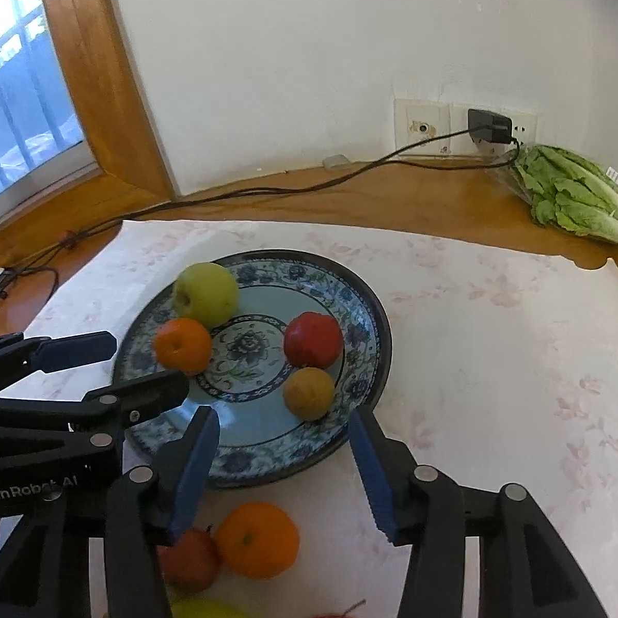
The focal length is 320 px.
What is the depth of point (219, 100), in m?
0.332
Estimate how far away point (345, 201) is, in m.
0.332
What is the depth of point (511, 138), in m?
0.286
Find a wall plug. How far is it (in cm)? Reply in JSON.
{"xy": [489, 127], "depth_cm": 28.6}
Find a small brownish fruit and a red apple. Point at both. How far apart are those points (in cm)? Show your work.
Small brownish fruit: at (309, 393), depth ≈ 15.0 cm
Red apple: at (314, 339), depth ≈ 16.5 cm
Offset across the image ≈ 2.5 cm
Depth offset = 16.5 − 15.0 = 1.5 cm
Distance = √(offset across the image² + depth offset²) = √(2.5² + 1.5²) = 2.9 cm
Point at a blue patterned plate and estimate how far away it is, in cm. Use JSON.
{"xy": [358, 305], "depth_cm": 19.9}
